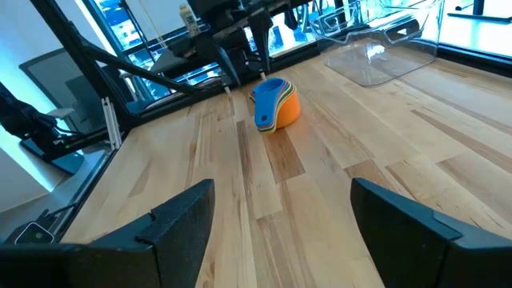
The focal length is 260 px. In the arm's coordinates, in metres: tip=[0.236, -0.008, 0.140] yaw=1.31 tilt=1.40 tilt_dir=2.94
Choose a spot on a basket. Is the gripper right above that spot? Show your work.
Basket: at (384, 48)
Where the gripper would land: below the image
Offset right in the image ≈ 0.191 m
Offset up in the image ≈ 0.396 m
Image right, in the arm's axes = (cos(yaw), sin(yaw)) = (cos(1.31), sin(1.31)) = (0.258, 0.966)
Image up, in the arm's axes = (-sin(yaw), cos(yaw)) = (-0.966, 0.258)
Move = offset right * image right + offset up * image up = 0.191 * (0.258, 0.966) + 0.396 * (-0.966, 0.258) = (-0.333, 0.287) m
Target = tip + move = (0.236, -0.008) + (-0.333, 0.287) = (-0.097, 0.279) m
Length of the move = sqrt((-0.333)^2 + 0.287^2) = 0.440 m
Lined up (within 0.02 m)? 0.440 >= 0.02, so no
